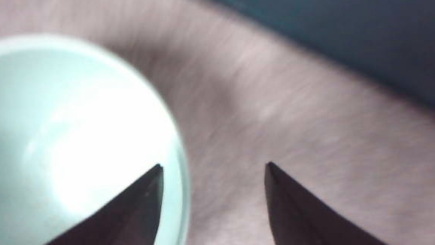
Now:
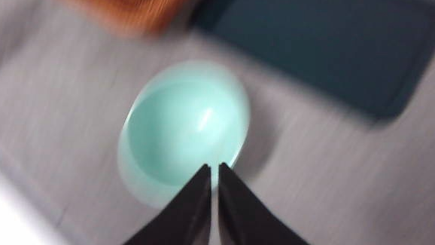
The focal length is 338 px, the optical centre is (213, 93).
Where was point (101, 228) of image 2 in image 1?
out of view
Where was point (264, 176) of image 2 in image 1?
[231, 240]
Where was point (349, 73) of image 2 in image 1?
[396, 10]
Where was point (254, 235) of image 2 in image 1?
on the gripper
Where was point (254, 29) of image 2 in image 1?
out of view
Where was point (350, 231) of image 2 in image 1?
out of view
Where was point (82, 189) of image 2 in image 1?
out of view
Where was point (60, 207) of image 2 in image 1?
out of view
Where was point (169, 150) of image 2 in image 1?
[33, 200]
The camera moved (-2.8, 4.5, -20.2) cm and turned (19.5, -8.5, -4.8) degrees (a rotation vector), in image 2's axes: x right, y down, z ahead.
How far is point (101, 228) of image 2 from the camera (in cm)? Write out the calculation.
In image 1: out of view, so can't triangulate
Depth by eye: about 34.7 cm
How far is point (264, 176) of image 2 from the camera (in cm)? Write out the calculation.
In image 1: (231, 240)
Lens distortion: small
Corrected for the turn = (231, 240) rotated by (-19.5, 8.5, 4.8) degrees = (272, 417)
Disparity in y = 417 - 176 = 241 px
Pixels from centre = 417 - 93 = 324 px
Depth = (focal length * move down - pixels from centre * move ahead) / disparity = (338 * 4.5 - 324 * (-20.2)) / 241 = (1521 - (-6544.8)) / 241 = 8065.8 / 241 = 33.5 cm
